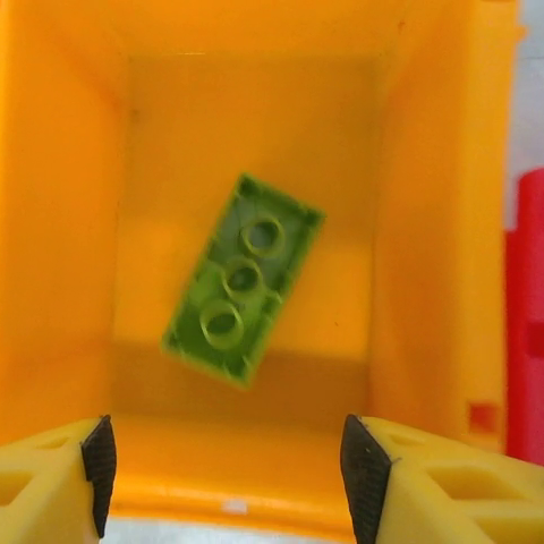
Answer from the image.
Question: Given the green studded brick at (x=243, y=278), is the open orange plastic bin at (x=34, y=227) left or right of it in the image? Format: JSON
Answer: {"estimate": "left"}

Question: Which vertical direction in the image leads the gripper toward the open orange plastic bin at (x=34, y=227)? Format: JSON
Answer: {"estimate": "up"}

